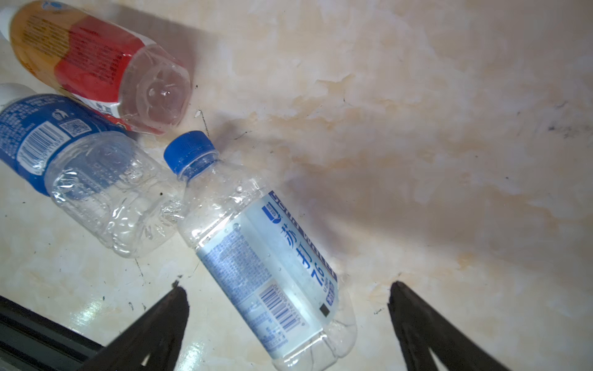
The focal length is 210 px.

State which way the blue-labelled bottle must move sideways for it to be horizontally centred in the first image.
right

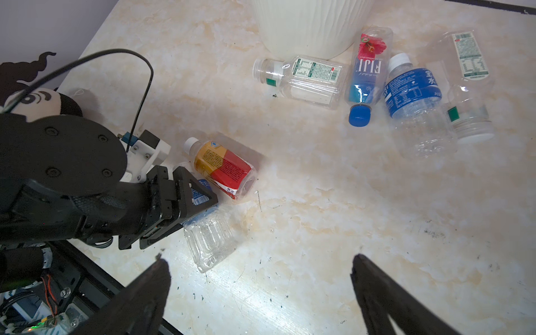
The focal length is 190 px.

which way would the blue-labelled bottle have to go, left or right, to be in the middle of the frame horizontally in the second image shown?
left

